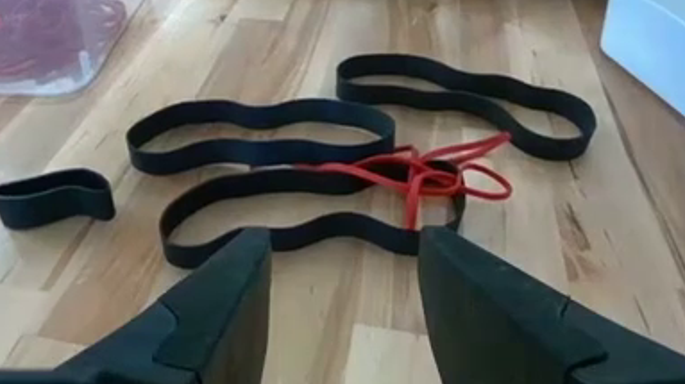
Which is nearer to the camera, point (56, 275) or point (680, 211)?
point (56, 275)

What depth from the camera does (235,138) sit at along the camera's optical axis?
11.88 inches

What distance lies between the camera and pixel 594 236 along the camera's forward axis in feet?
0.92

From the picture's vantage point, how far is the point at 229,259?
8.8 cm

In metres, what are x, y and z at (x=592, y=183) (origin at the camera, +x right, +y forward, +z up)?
(0.128, 0.308, 0.005)

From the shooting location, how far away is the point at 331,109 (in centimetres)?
33.2

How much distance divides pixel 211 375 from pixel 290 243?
20.3 cm

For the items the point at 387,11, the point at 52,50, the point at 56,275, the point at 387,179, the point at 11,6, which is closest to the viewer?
the point at 56,275

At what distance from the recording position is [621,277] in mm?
262

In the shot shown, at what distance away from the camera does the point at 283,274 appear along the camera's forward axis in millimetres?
257

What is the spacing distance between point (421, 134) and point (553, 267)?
0.348ft

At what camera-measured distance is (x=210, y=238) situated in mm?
270

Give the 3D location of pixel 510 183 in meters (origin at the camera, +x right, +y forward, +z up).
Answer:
(0.086, 0.306, 0.005)

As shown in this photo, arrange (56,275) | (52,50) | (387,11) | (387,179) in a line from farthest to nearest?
(387,11), (52,50), (387,179), (56,275)

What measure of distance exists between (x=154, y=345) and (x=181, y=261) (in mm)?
199

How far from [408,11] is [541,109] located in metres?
0.15

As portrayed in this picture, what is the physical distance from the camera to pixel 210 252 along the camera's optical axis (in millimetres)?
253

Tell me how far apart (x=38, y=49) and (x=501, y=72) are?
0.29 meters

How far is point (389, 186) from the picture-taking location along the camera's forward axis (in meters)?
0.28

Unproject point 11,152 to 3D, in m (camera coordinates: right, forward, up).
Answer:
(-0.187, 0.311, 0.022)

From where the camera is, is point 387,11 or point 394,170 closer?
point 394,170

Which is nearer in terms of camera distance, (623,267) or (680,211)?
(623,267)

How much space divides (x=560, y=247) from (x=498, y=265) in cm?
20.0
